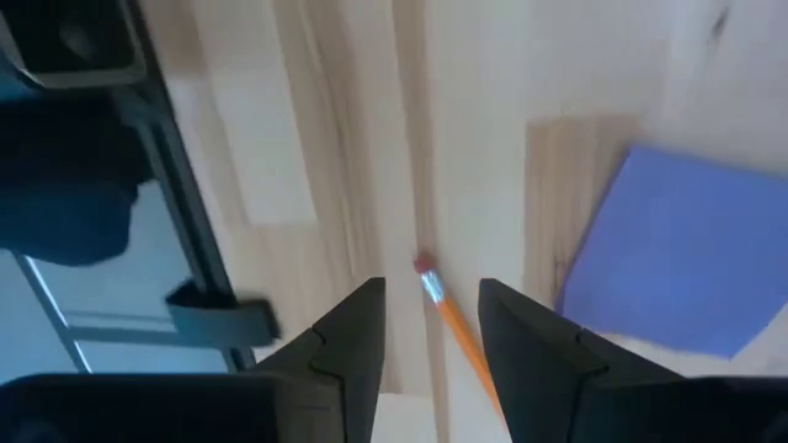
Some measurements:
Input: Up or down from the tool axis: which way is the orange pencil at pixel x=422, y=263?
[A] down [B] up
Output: A
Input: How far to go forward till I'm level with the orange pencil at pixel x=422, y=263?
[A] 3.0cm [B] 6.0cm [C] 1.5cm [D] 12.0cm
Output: B
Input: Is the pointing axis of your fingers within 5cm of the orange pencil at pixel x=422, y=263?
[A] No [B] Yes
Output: B
